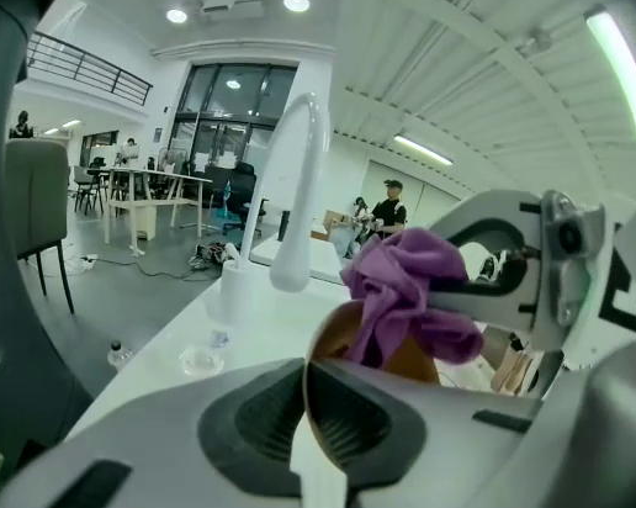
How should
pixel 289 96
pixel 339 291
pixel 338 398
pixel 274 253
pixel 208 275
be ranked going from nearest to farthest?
pixel 338 398 → pixel 339 291 → pixel 274 253 → pixel 208 275 → pixel 289 96

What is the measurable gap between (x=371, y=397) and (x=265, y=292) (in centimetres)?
44.8

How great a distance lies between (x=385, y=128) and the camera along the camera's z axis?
3.145 metres

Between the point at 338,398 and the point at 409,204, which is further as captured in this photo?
the point at 409,204

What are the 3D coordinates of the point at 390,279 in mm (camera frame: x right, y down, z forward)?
(49, 17, 122)

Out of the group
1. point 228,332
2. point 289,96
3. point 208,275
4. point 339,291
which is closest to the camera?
point 228,332

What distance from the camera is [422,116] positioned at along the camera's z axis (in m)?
2.320

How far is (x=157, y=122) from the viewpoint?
3.649 meters

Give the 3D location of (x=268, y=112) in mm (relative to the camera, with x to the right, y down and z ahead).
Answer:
(-1240, -3735, 4166)

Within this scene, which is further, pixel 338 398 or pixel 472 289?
pixel 472 289

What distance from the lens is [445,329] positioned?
11.6 cm

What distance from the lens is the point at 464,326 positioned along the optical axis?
4.34 inches

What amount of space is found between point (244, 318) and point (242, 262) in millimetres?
106

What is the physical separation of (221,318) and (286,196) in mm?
4404

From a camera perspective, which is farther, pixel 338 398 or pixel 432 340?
pixel 432 340

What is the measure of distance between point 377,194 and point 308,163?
4926mm

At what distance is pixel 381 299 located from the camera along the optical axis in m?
0.116

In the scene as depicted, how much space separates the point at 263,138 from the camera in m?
4.390

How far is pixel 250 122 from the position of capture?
13.841 ft

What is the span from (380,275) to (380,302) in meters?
0.021

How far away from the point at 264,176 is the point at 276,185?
14.518ft

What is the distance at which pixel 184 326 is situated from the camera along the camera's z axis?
235 mm

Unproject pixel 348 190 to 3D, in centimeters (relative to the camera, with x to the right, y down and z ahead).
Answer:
(74.9, -156.6, 447.8)
